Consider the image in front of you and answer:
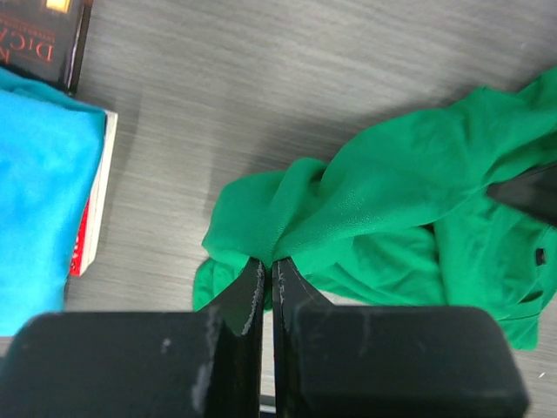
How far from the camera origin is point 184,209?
12.80 inches

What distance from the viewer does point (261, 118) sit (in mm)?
304

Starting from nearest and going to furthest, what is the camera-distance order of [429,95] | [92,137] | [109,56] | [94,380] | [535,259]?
[94,380]
[92,137]
[109,56]
[429,95]
[535,259]

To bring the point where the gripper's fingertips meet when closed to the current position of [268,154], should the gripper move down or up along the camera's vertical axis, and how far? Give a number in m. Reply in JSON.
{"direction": "up", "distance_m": 0.070}

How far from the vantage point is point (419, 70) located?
0.303m

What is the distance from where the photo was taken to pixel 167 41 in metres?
0.278

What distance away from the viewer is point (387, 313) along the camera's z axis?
0.112 feet

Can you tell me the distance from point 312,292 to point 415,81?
27.6 centimetres

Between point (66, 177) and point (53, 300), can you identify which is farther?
point (53, 300)

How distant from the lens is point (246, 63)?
0.288 metres

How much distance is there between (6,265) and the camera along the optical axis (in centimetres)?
26.2

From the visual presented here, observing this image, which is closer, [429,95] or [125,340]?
[125,340]

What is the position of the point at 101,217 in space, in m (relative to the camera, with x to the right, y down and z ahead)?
(-0.168, 0.006, 0.320)

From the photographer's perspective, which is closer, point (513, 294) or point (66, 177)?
point (66, 177)

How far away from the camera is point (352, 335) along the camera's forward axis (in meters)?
0.033

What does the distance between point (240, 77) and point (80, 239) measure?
0.640ft

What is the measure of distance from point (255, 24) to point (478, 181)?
0.225 meters

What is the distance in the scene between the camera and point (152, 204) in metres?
0.321

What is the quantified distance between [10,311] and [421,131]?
37.8 cm

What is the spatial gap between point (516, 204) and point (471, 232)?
0.054 metres

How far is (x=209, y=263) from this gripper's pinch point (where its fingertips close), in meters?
0.205

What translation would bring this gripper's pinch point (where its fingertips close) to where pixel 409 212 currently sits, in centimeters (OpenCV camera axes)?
(10.1, -1.7, 10.6)

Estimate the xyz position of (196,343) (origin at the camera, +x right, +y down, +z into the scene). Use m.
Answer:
(-0.008, 0.012, 0.032)

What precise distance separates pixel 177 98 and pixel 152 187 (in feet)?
0.274

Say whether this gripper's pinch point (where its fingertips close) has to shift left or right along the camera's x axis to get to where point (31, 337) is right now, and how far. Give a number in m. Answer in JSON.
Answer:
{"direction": "left", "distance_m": 0.020}

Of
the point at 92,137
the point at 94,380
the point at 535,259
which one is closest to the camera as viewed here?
the point at 94,380

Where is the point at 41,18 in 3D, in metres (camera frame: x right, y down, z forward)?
(-0.178, -0.143, 0.252)
